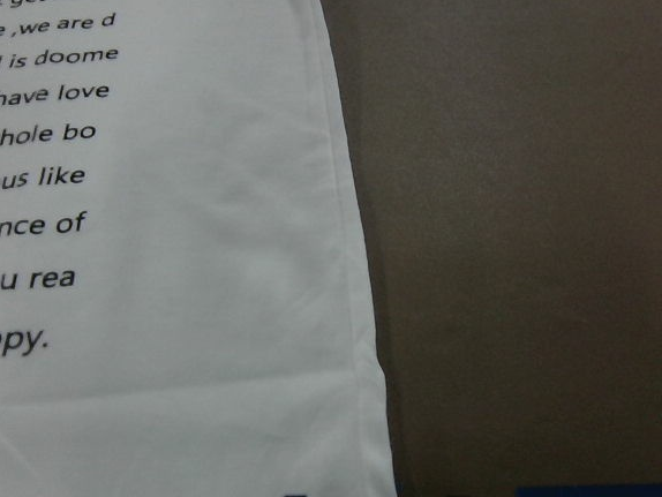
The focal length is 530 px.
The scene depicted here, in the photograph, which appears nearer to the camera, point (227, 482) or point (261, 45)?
point (227, 482)

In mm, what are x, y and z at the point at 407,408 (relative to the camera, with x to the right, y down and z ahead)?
(25, 51, 172)

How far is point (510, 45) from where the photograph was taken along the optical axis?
23.8cm

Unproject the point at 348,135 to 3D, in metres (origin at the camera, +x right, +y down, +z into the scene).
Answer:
(0.007, -0.047, 0.222)

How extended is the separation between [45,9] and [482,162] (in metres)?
0.224

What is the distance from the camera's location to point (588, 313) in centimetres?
18.3

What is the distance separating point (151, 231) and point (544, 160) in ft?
0.511

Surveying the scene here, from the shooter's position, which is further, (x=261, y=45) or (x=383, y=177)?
(x=261, y=45)

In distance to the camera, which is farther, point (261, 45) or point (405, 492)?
point (261, 45)

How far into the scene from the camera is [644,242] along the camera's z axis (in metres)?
0.193

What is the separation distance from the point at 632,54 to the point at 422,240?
0.437 ft

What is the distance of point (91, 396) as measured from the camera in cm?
17.7

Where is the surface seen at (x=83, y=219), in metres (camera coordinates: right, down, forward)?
(-0.096, -0.011, 0.207)

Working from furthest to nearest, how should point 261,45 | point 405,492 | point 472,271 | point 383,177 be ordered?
point 261,45
point 383,177
point 472,271
point 405,492

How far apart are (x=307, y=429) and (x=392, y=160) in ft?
0.355

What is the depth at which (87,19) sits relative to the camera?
0.842ft

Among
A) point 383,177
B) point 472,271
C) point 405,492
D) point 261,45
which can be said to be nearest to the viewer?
point 405,492

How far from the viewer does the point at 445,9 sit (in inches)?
9.86

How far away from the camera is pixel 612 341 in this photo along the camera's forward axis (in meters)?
0.178

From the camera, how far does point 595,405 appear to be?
0.170 m

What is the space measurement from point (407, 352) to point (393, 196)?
62mm

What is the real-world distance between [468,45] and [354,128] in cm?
6.9

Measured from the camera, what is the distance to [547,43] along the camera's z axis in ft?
0.781
